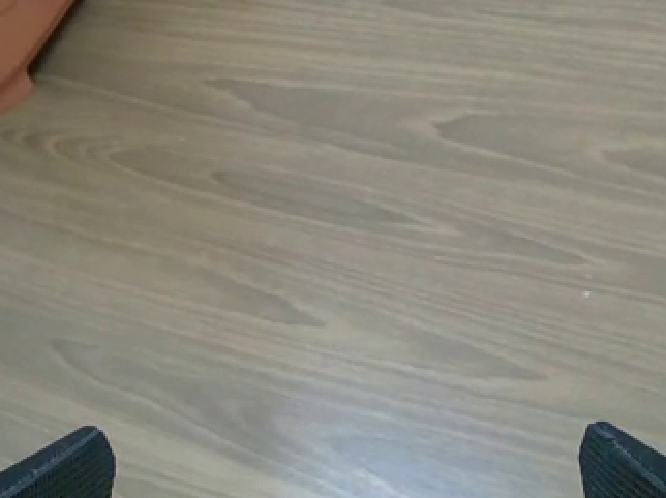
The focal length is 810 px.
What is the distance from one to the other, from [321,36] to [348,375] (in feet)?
0.880

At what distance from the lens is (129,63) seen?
2.174 ft

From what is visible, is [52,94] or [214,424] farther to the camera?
[52,94]

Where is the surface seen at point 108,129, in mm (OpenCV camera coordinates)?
(-169, -89, 632)

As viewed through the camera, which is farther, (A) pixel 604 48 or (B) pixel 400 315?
(A) pixel 604 48

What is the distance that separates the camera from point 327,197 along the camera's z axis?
1.743 feet

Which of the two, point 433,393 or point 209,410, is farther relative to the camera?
point 209,410

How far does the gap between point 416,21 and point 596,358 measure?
283 millimetres

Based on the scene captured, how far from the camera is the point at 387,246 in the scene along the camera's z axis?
0.497 meters

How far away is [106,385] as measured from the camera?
0.515 metres

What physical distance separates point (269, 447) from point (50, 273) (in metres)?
0.224

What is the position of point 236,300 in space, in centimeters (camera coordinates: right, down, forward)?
(-6.0, 3.3, 51.4)

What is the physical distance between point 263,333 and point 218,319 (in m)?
0.035

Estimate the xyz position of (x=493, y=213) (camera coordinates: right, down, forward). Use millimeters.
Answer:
(95, -20, 484)

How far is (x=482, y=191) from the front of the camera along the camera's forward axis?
0.494m

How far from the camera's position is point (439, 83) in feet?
1.798

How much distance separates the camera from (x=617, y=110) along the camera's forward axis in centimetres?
49.2

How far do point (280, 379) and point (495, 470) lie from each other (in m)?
0.138

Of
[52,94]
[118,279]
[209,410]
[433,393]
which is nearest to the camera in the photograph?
[433,393]

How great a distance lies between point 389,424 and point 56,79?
16.62 inches

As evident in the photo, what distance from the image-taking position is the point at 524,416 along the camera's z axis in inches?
16.35

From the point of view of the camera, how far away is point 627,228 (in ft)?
1.477

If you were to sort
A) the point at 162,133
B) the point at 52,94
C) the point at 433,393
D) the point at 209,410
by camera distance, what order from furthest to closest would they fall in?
the point at 52,94
the point at 162,133
the point at 209,410
the point at 433,393
